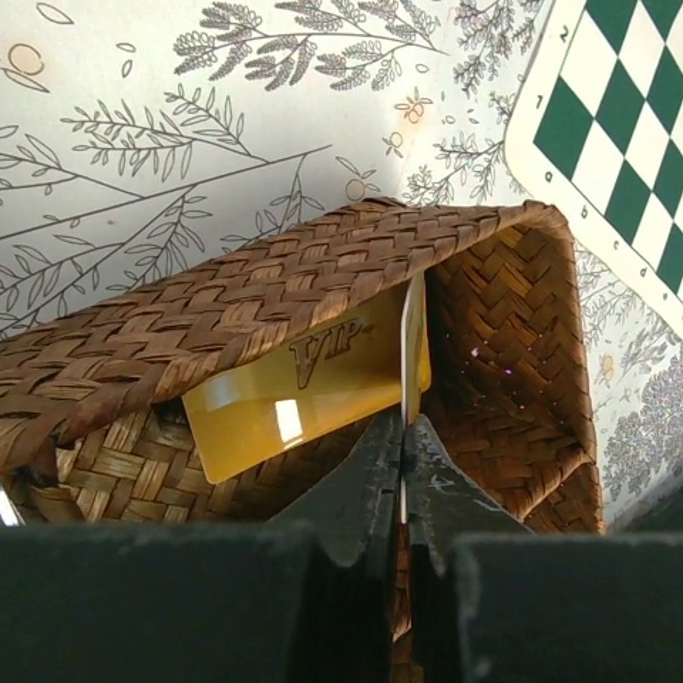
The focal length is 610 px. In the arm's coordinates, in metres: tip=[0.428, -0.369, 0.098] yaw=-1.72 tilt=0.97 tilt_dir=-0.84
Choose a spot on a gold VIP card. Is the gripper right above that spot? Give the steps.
Gold VIP card: at (325, 380)
Going straight down, the gripper lands at: (277, 383)
Gap right in the image ≈ 0.016 m
Gap up in the image ≈ -0.002 m
Image right, in the arm's axes = (cos(yaw), sin(yaw)) = (cos(-1.72), sin(-1.72)) = (-0.149, -0.989)
Image up, in the arm's axes = (-sin(yaw), cos(yaw)) = (0.989, -0.149)
Move = gap right × image right + gap up × image up = 0.016 × (-0.149, -0.989) + (-0.002) × (0.989, -0.149) = (-0.004, -0.016) m
New position = tip + move = (0.428, -0.369) + (-0.004, -0.016) = (0.424, -0.385) m
Length of the move = √((-0.004)² + (-0.016)²) = 0.016 m
Lined up (within 0.02 m)? 0.016 < 0.02, so yes
